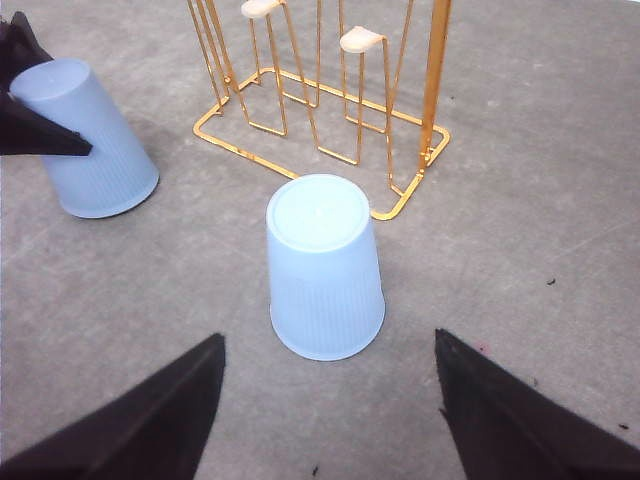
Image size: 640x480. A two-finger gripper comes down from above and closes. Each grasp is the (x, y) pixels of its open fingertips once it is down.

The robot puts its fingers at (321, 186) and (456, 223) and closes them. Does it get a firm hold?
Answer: No

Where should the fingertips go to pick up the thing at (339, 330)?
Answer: [[253, 264], [391, 250]]

